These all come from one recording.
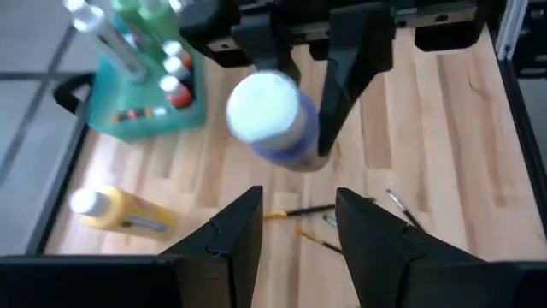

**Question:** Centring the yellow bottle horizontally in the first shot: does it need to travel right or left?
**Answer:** right

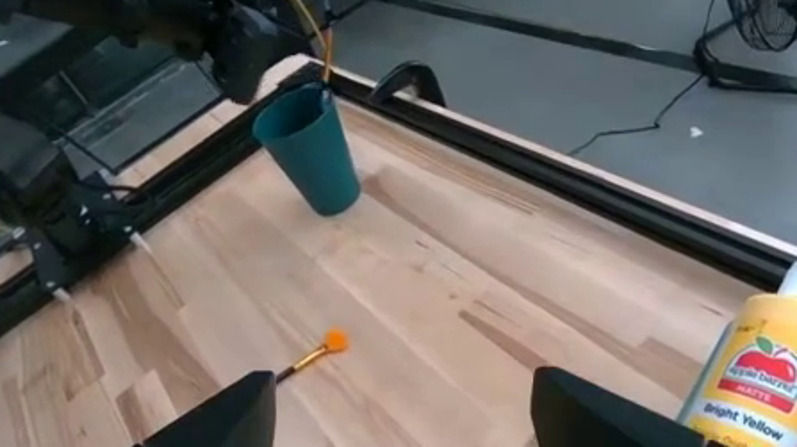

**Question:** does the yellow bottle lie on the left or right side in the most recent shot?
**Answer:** right

